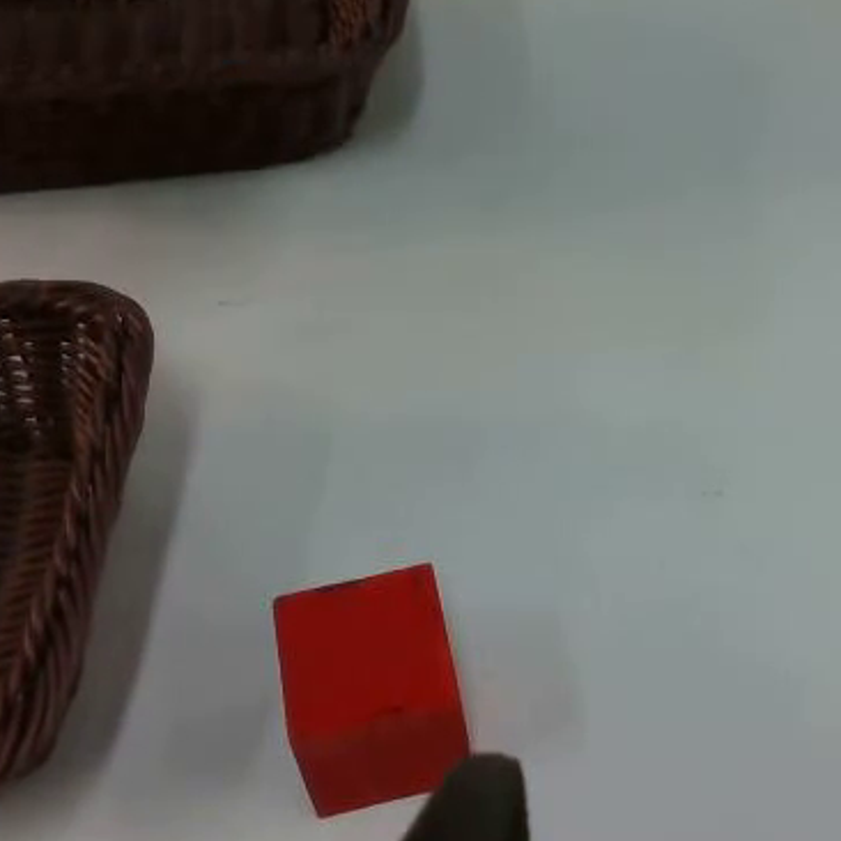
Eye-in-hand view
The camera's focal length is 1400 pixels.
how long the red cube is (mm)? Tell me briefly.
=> Tip to tip, the red cube measures about 66 mm.
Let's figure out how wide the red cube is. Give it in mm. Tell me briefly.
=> The true width of the red cube is 47 mm.
